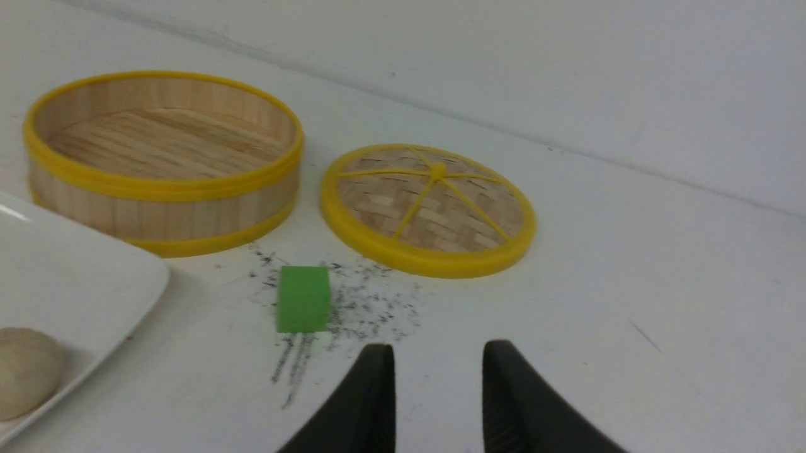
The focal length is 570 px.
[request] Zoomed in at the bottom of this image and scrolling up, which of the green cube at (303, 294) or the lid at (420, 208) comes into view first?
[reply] the green cube
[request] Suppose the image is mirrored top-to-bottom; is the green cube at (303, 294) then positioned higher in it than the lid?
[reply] yes
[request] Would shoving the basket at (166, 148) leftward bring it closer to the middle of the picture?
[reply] no
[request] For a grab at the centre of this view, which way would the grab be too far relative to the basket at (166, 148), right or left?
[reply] right
